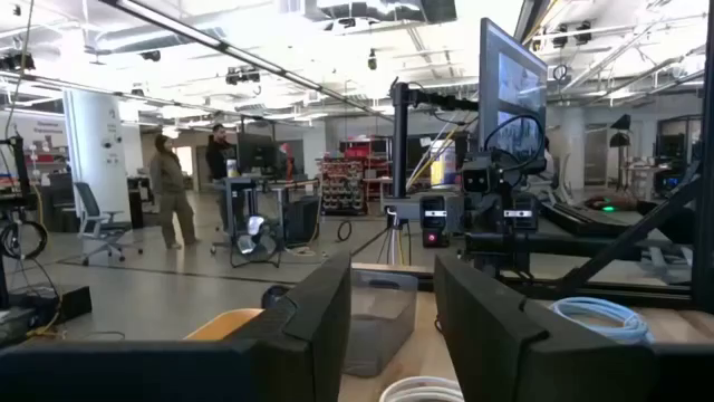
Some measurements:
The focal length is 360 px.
Input: depth of the point at 372,78
Output: 15.7 feet
Input: I'm trying to figure out if the point at 81,30 or the point at 376,353 is closer to the camera. Which?
Output: The point at 376,353
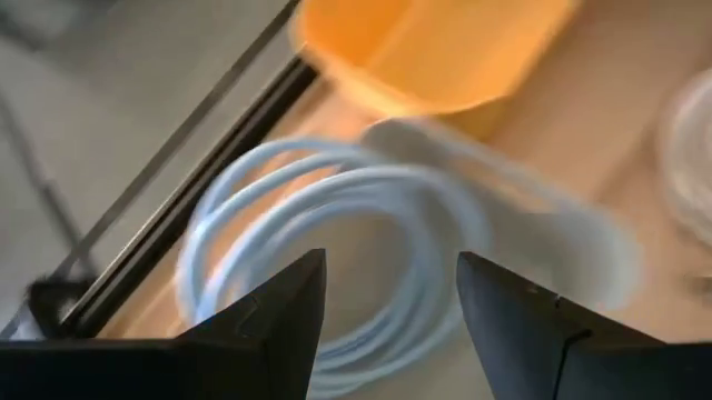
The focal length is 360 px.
Input: depth of the point at 344,73
Output: 0.7 feet
Input: I'm trying to figure out if the point at 178,330 or the point at 498,223 is closer to the camera. Which?
Output: The point at 498,223
